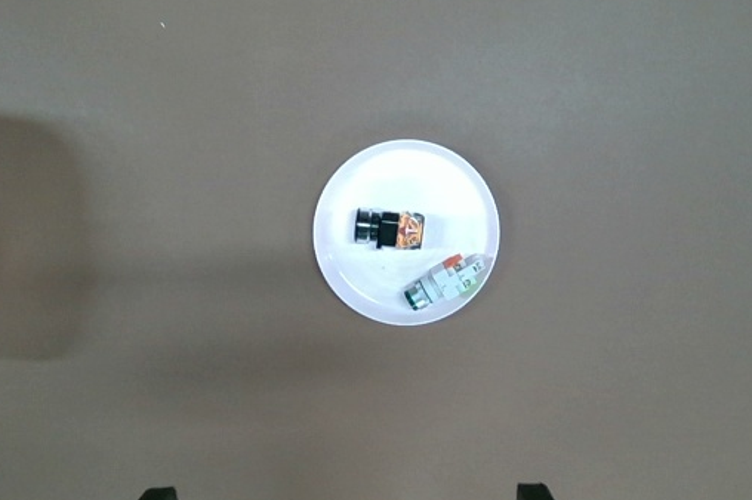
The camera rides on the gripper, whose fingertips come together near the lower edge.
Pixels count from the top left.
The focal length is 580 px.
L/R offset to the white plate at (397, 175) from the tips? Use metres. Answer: Around 0.027 metres right.
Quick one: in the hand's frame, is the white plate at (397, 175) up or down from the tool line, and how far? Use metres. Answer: The gripper should go 0.123 metres up.
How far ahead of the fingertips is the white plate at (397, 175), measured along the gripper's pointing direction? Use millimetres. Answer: Around 420 millimetres forward.
